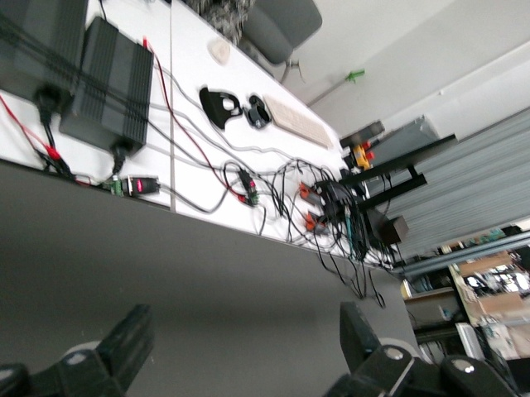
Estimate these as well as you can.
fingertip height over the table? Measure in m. The drop is 0.335 meters.
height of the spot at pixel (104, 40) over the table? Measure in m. Its height is 0.059 meters.
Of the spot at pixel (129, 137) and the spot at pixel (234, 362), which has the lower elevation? It's the spot at pixel (234, 362).
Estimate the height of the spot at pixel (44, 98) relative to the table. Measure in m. It's 0.027 meters up.
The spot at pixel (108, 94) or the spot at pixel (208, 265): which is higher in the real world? It's the spot at pixel (108, 94).
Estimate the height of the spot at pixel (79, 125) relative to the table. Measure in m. Its height is 0.035 meters.
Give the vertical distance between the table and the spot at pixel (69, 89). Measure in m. It's 0.055 meters up.
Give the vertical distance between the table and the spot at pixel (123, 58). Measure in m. It's 0.057 meters up.
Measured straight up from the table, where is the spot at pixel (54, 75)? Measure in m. Its height is 0.054 meters.
